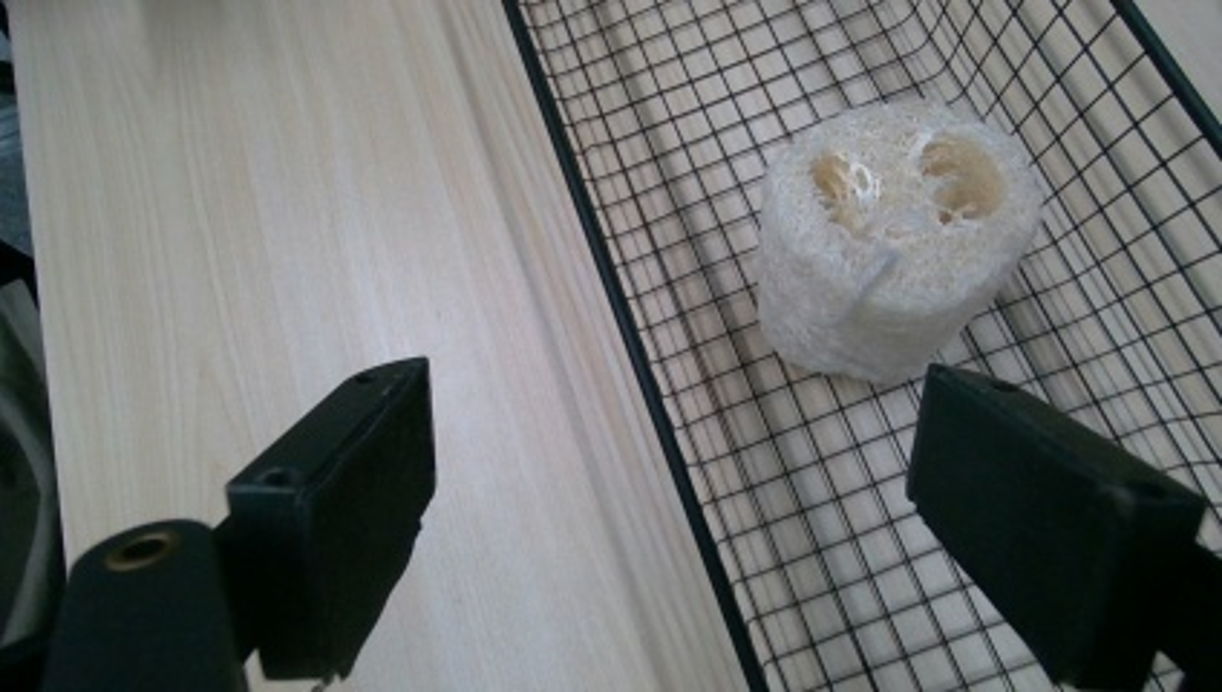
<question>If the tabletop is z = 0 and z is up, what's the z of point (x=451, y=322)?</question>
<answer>Around 0.000 m</answer>
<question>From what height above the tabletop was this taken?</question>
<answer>Around 0.225 m</answer>
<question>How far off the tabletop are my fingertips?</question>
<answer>Around 0.114 m</answer>
